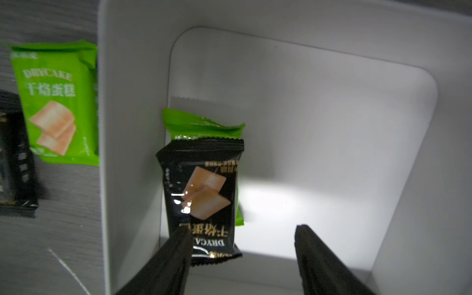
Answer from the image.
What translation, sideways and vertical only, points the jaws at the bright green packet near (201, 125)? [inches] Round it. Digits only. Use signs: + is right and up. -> (-1, 2)
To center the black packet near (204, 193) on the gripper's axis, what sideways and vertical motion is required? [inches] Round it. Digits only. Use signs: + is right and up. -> (-1, 1)
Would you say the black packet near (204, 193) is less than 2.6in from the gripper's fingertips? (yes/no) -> yes
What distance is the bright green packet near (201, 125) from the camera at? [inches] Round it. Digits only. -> 4
